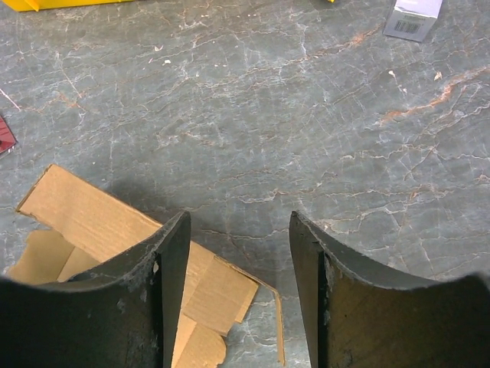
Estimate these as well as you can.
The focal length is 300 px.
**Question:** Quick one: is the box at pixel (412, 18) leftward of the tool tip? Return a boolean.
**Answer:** false

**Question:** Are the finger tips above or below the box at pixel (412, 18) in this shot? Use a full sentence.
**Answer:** In the shot, the finger tips are below the box at pixel (412, 18).

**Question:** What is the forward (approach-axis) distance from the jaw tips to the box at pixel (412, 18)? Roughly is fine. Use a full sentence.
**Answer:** Along the gripper's pointing direction, the box at pixel (412, 18) lies ahead of the fingertips by 24 cm.

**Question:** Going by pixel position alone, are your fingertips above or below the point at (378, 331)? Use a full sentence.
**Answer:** In the image, the fingertips are above the point at (378, 331).

